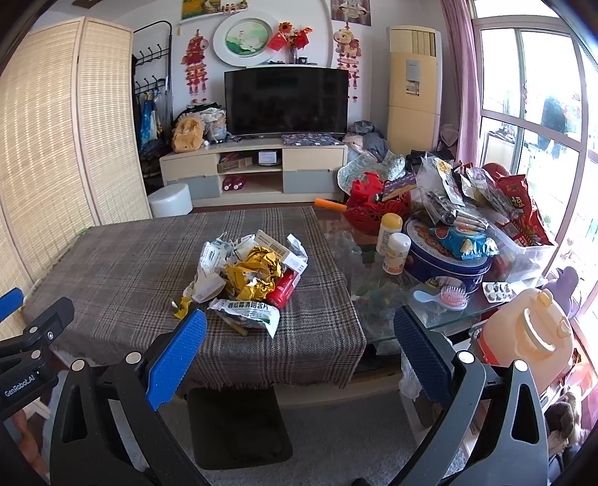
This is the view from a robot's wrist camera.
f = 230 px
### Work out how far the blue tin is from the camera's viewpoint. (in cm)
41.7

### At which pixel can you see a pink hairbrush, and how far away, in cm?
(452, 299), 38.3 cm

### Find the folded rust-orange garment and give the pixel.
Folded rust-orange garment not found

### Give the pixel coordinates of the red basket.
(373, 209)

